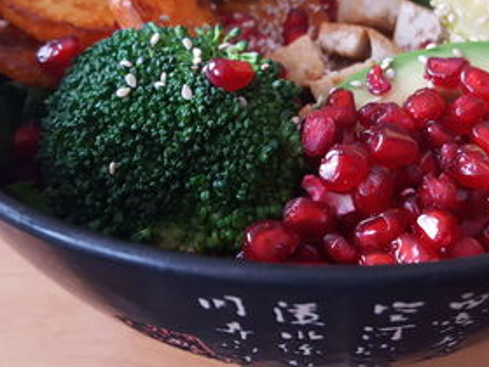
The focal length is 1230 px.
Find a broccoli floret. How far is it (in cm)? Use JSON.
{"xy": [168, 140], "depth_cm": 22.8}
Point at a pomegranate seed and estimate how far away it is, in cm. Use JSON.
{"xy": [269, 242], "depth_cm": 21.2}
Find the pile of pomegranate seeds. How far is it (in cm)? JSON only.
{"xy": [427, 180], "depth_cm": 22.1}
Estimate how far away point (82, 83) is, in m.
0.240
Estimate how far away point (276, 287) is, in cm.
18.3
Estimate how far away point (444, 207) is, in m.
0.217
